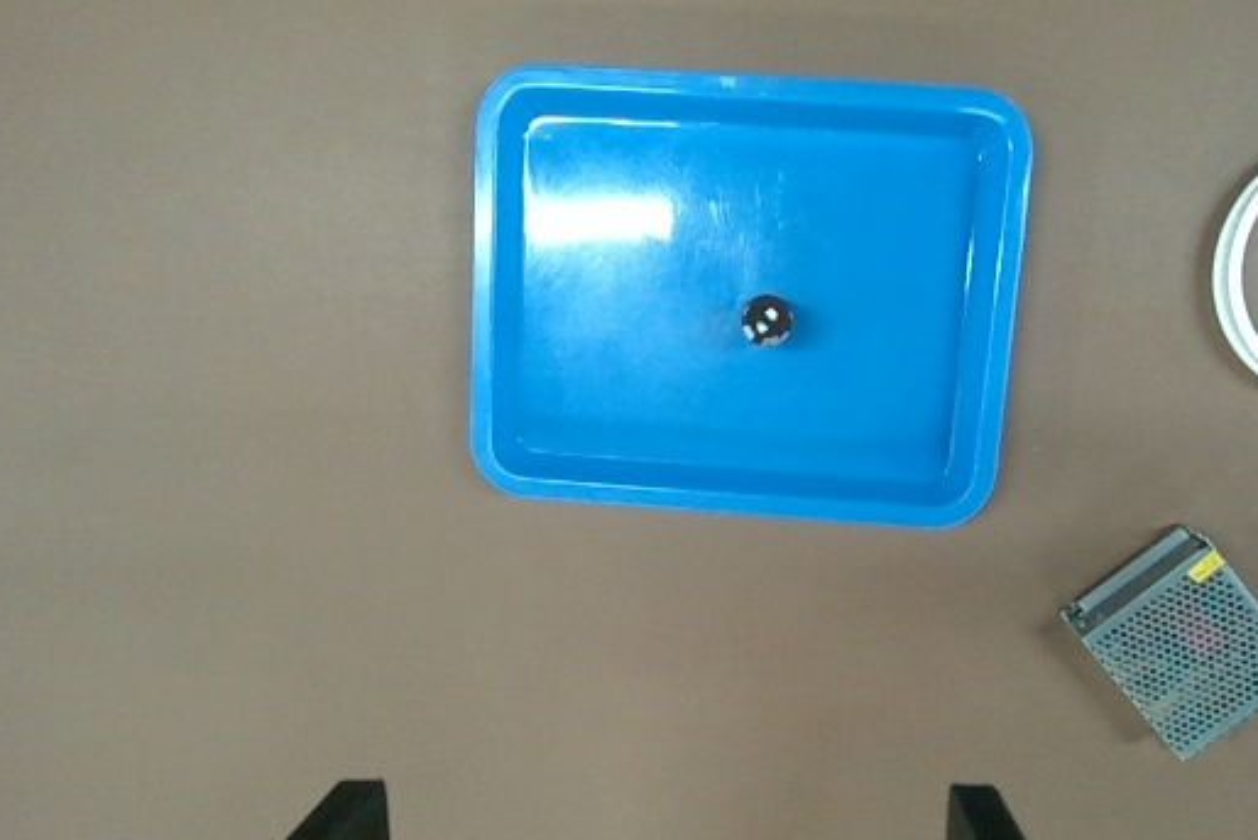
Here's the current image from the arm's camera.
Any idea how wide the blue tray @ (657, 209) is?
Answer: My estimate is 33.6 cm.
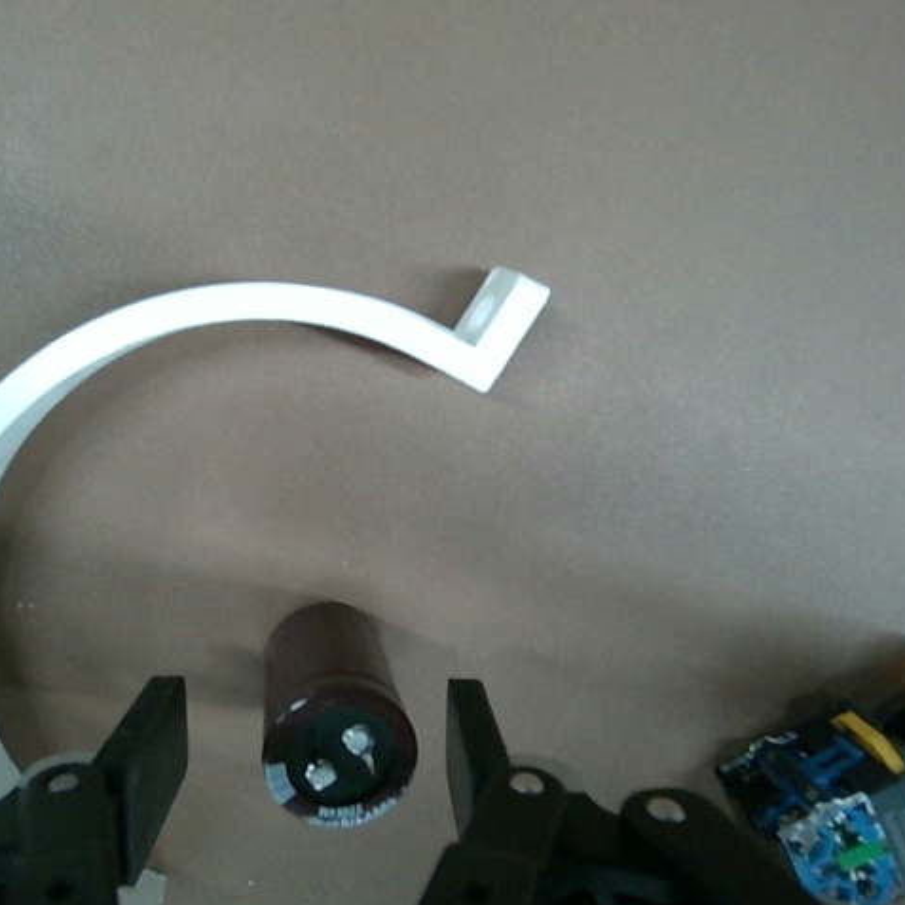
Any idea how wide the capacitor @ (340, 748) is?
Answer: My estimate is 2.6 cm.
